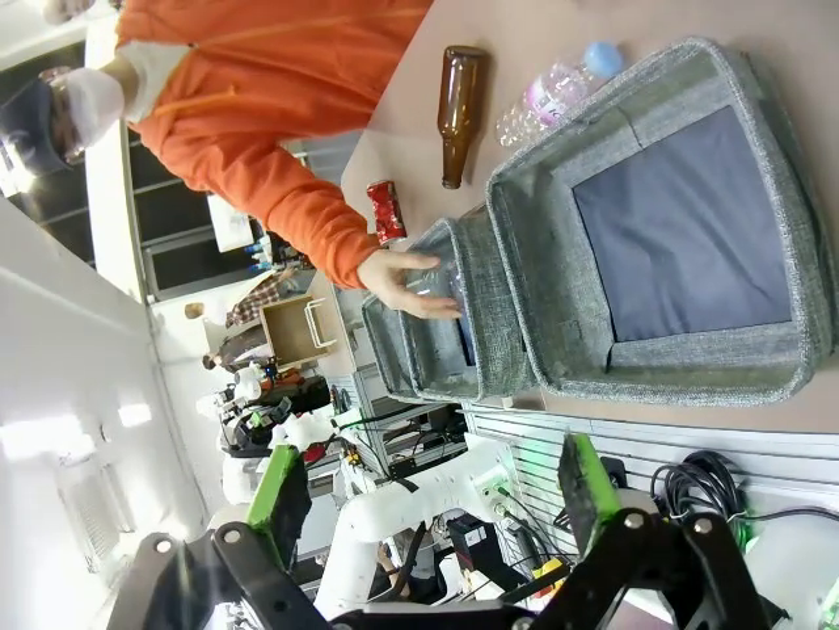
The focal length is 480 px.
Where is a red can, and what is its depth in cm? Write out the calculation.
Position in the image: (386, 209)
Opposite edges: (378, 183), (393, 239)
Apparent size = sqrt((393 - 378)^2 + (239 - 183)^2) = 58 px
True size: about 11.5 cm
Depth = focal length * true size / apparent size = 480 * 11.5 / 58 = 95.2 cm
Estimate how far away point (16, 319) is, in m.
2.002
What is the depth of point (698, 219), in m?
0.323
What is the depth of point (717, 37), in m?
0.253
